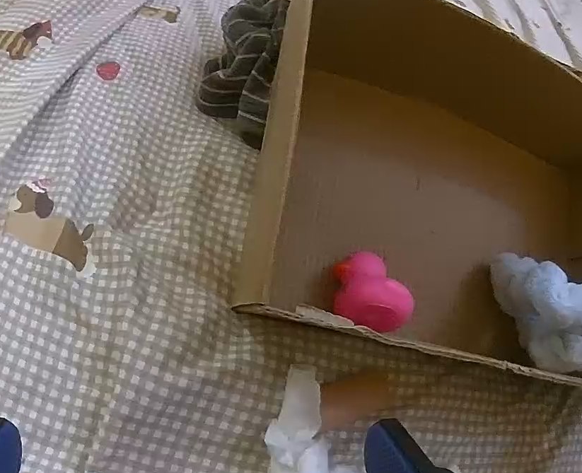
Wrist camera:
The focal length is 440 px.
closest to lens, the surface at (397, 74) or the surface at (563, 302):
The surface at (563, 302)
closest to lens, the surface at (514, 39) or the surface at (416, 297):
The surface at (514, 39)
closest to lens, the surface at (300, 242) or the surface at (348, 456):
The surface at (348, 456)
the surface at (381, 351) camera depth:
24 cm
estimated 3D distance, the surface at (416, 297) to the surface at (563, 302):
10 cm
